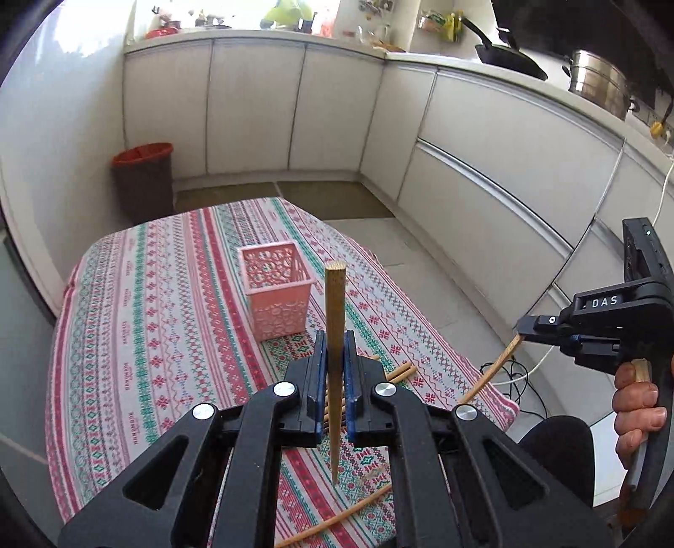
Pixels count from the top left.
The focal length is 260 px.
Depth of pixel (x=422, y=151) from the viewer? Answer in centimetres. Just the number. 90.3
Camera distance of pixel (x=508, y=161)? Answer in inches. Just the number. 22.9
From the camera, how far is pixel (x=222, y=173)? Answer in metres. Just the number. 1.087
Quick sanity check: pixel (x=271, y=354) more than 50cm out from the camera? No
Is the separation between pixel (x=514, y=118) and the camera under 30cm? No
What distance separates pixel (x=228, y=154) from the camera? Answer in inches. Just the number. 40.6
